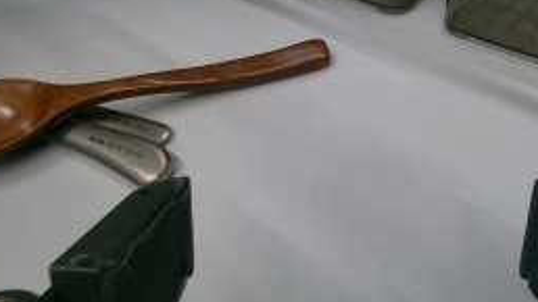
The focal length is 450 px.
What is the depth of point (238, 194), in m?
0.164
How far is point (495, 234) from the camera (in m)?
0.142
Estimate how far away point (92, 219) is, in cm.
16.5
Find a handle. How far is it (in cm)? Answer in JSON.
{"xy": [138, 159], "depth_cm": 17.5}
